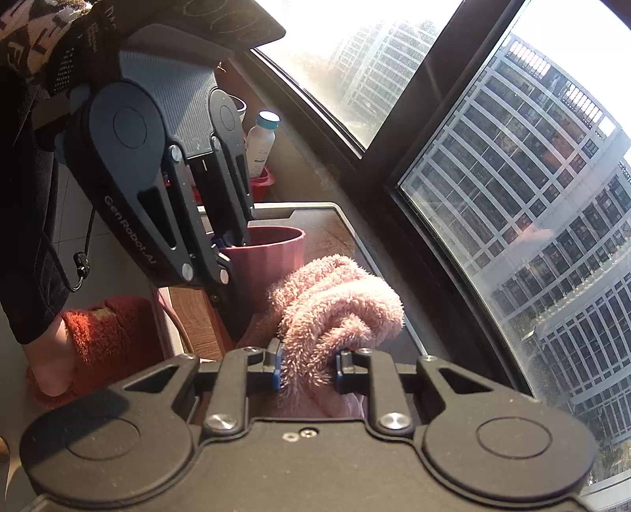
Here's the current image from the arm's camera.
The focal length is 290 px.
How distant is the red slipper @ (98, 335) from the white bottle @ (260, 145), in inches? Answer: Around 15.6 in.
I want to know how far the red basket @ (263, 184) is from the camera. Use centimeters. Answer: I'd say 53.0 cm.
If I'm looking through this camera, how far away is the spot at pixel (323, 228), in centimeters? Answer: Roughly 39.7 cm from the viewpoint.
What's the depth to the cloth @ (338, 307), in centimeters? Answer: It's 12.4 cm away.
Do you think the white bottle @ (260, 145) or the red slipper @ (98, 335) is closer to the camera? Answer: The red slipper is in front.
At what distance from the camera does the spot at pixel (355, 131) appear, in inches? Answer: Somewhere near 21.1 in.
